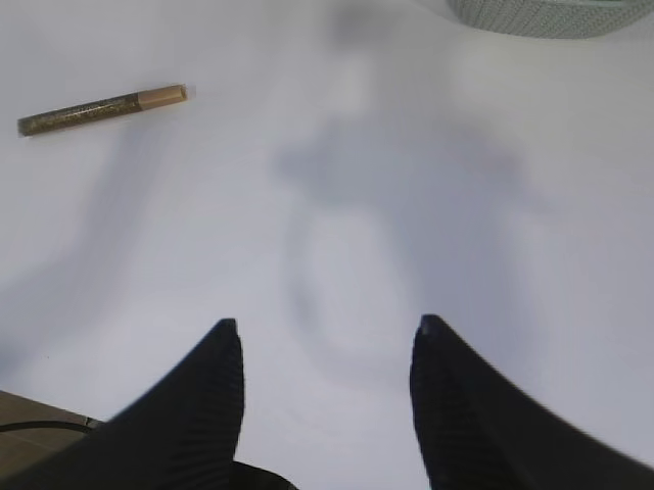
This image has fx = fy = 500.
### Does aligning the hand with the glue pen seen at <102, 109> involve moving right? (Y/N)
N

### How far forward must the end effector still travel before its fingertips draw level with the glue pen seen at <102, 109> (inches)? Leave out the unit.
11.1

